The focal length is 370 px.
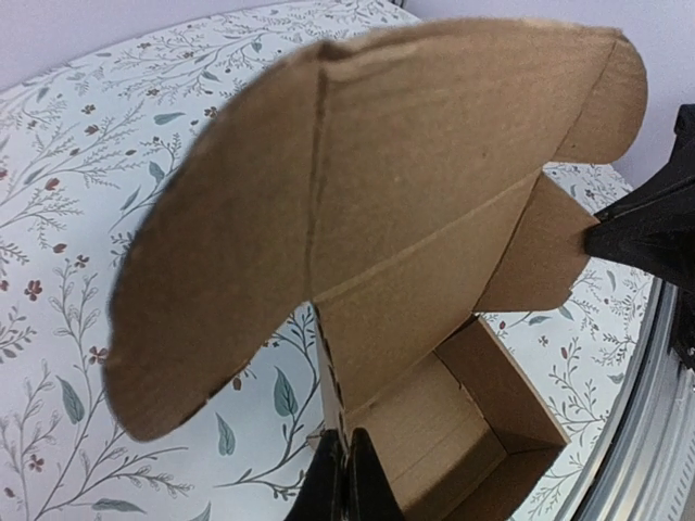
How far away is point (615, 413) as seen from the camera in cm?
25.8

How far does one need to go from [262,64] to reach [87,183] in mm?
252

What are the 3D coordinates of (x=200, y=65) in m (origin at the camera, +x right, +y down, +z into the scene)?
(-0.172, -0.227, 0.381)

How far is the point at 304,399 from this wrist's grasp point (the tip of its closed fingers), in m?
0.135

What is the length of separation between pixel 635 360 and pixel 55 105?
27.14 inches

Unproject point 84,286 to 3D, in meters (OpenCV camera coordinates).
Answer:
(-0.187, 0.022, 0.221)

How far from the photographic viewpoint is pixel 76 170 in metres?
0.269

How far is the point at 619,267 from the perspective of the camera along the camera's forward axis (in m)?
0.360

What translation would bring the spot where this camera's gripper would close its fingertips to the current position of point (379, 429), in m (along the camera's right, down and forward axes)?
(0.022, 0.056, 0.120)

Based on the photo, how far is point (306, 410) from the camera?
0.709 ft

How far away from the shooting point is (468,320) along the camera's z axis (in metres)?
0.197

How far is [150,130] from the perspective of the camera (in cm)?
31.0

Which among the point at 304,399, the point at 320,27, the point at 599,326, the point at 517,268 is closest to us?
the point at 517,268

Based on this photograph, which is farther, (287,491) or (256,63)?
(256,63)

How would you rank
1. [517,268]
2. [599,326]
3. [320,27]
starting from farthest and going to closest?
[320,27]
[599,326]
[517,268]

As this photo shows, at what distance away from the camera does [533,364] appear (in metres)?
0.268

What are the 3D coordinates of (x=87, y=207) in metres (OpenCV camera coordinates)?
(-0.212, -0.039, 0.254)

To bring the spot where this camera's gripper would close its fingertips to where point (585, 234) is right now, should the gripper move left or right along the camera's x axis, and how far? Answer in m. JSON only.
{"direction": "right", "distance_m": 0.102}

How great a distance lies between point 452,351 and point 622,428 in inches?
8.69

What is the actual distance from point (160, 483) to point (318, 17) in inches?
24.67

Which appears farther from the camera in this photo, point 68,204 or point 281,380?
point 68,204

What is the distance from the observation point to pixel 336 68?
0.124 ft

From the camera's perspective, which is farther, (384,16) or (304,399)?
(384,16)

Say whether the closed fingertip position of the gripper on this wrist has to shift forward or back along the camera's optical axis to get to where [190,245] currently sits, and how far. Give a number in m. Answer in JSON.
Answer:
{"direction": "back", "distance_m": 0.048}

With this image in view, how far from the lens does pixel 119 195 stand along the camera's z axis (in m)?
0.266

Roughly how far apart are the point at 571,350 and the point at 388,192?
0.310m

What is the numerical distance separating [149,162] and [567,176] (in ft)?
1.618
